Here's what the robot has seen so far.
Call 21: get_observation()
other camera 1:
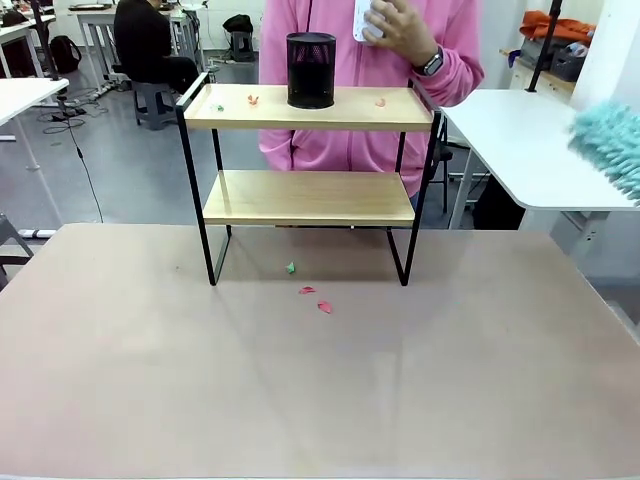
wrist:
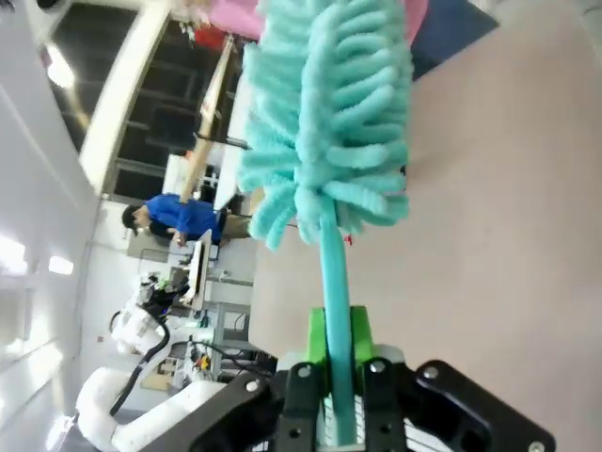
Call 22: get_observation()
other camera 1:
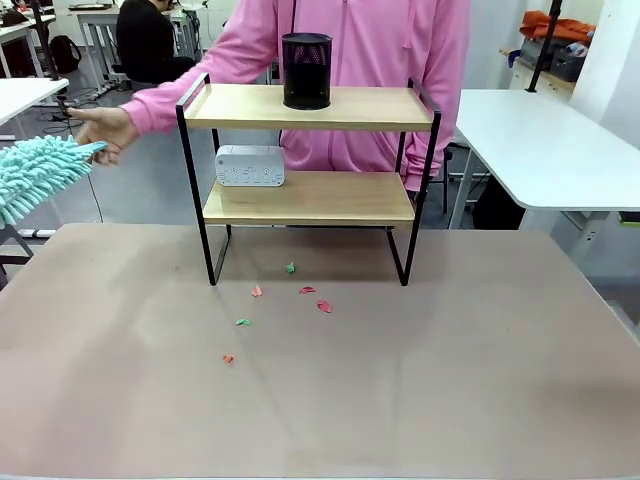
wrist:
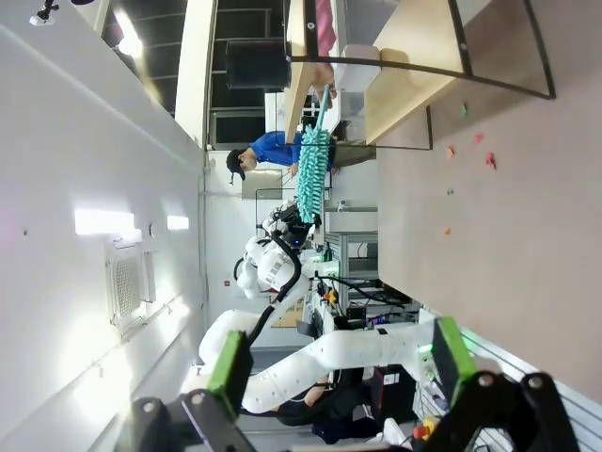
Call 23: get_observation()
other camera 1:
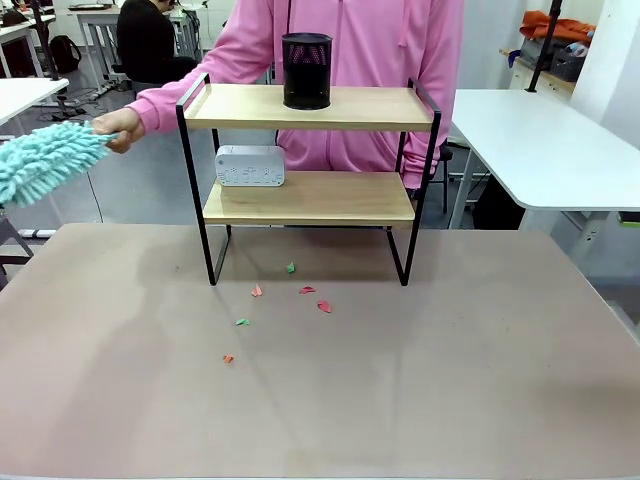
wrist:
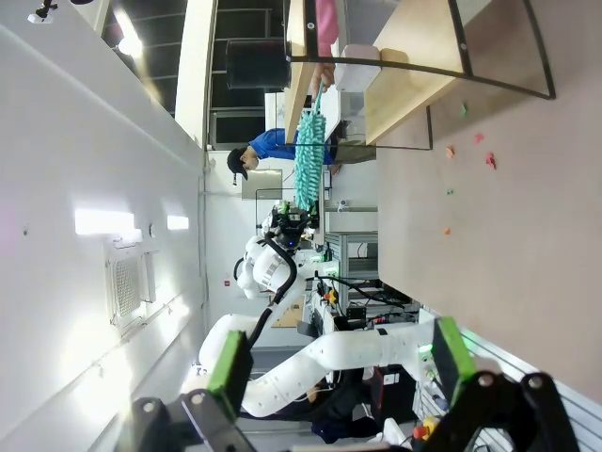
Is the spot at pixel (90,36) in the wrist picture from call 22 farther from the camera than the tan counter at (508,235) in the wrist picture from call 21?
Yes.
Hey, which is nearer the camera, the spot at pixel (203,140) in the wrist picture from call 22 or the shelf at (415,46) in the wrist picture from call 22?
The shelf at (415,46) in the wrist picture from call 22.
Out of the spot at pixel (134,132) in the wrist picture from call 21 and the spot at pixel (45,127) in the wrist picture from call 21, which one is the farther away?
The spot at pixel (134,132) in the wrist picture from call 21.
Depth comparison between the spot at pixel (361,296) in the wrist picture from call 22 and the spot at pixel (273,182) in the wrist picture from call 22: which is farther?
The spot at pixel (273,182) in the wrist picture from call 22.
